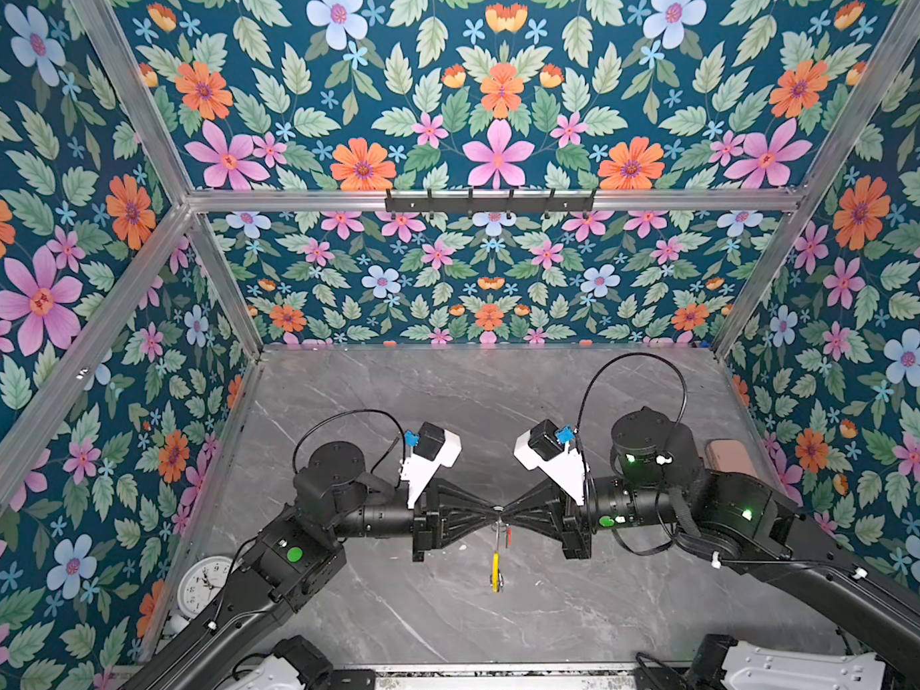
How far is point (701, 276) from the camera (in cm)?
111.6
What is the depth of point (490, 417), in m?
1.108
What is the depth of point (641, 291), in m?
1.146
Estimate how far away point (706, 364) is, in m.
1.207
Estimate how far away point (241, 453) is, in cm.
104.5
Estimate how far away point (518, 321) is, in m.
1.211
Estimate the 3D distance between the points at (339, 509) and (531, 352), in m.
0.806
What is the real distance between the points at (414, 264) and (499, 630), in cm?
75.7
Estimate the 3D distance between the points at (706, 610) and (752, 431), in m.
0.479
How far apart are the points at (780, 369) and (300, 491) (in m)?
1.025
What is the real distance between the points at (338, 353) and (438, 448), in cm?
76.9
